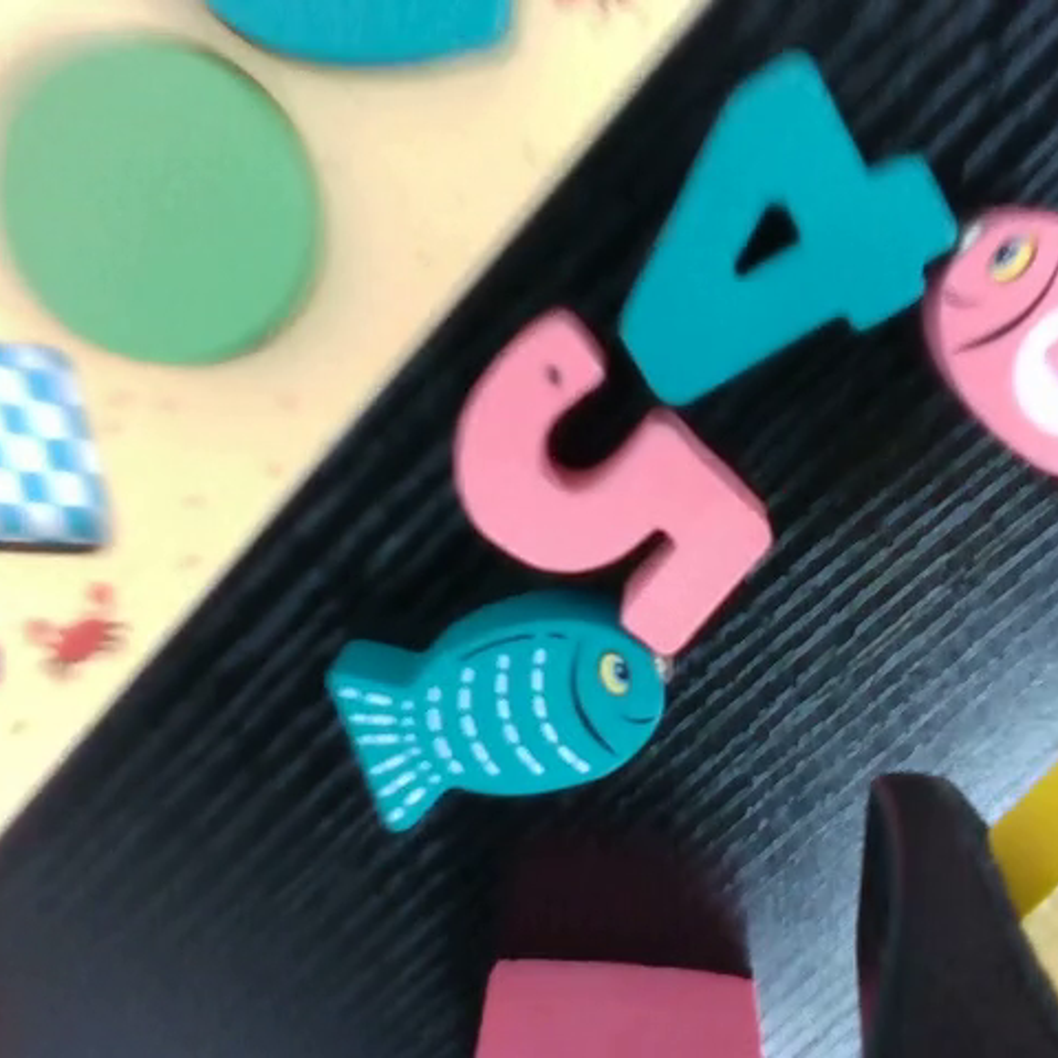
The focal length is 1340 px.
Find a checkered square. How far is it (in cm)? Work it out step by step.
Location: (16, 457)
Edges: (22, 344), (22, 543)
Size in the image = 543 - 344 = 199 px
True size ~ 2.3 cm
Depth = focal length * true size / size in the image = 1340 * 2.3 / 199 = 15.5 cm
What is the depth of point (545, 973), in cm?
17.9
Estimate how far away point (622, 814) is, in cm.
17.2
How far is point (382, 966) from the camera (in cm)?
17.9
